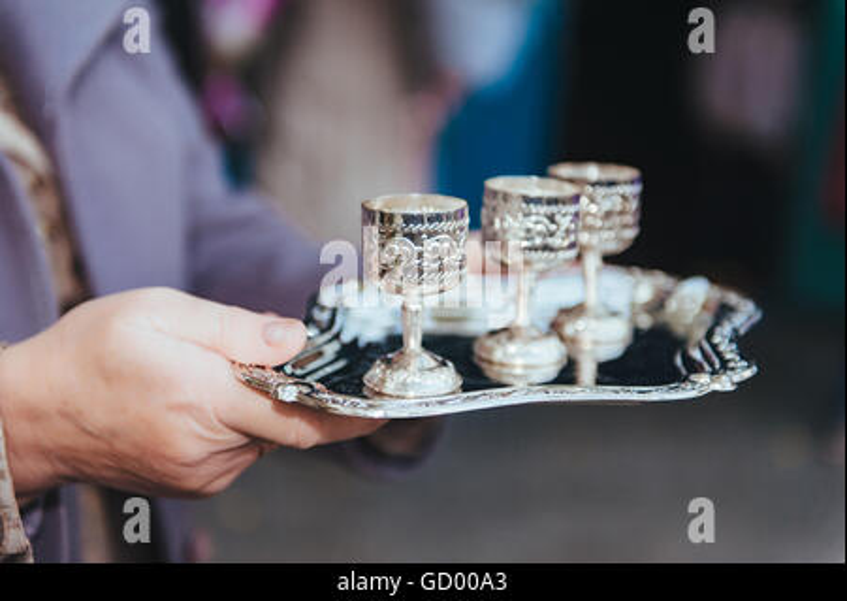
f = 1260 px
[INFO] physical length of the metal cup seen at (527, 251): 3.5 inches
[INFO] d(the silver tray seen at (450, 326), the metal cup seen at (527, 251)): 3.3 inches
